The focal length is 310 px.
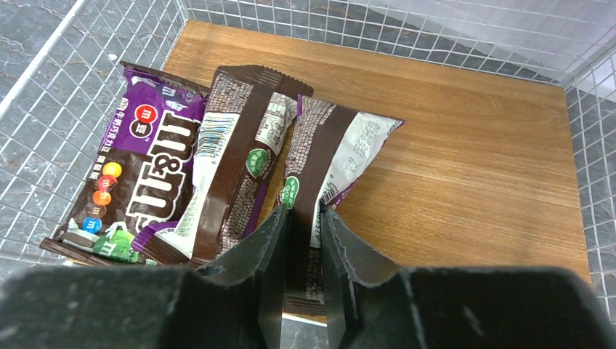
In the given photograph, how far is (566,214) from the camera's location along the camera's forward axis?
189mm

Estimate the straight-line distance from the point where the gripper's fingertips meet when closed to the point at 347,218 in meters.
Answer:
0.05

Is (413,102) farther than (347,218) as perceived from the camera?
Yes

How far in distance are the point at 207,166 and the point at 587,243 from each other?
221 millimetres

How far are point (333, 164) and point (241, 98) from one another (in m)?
0.08

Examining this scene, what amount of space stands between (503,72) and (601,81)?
0.202ft

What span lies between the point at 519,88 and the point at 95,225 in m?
0.28

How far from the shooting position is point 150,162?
17.2 centimetres

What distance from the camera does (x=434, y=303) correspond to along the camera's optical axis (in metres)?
0.03

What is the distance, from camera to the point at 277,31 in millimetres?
247

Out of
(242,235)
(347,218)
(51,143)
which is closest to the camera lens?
(242,235)

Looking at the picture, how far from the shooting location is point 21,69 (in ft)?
0.79

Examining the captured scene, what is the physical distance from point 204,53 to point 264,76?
6.9 centimetres

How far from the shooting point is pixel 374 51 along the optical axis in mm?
239

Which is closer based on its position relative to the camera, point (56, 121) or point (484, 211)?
point (484, 211)

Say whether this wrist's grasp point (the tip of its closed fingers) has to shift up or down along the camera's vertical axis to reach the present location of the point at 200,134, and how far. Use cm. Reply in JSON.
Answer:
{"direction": "up", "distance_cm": 3.9}

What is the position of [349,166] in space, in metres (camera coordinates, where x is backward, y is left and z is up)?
(-0.142, -0.019, 0.004)

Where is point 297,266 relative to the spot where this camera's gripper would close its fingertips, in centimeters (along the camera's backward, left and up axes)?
(2.3, 0.2, -2.0)

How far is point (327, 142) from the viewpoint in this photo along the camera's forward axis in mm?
140

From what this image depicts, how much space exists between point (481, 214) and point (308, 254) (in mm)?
121

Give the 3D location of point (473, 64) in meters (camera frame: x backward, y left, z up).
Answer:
(-0.235, -0.126, 0.084)

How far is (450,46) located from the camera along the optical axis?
24.1 cm

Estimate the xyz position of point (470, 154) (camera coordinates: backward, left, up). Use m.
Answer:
(-0.204, -0.107, 0.014)

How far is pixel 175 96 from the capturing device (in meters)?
0.19

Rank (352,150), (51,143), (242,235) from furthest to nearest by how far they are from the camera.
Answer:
(51,143), (242,235), (352,150)

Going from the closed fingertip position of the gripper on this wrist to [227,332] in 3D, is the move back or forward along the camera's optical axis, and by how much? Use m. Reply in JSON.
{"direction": "back", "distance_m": 0.098}

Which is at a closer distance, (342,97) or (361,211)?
(361,211)
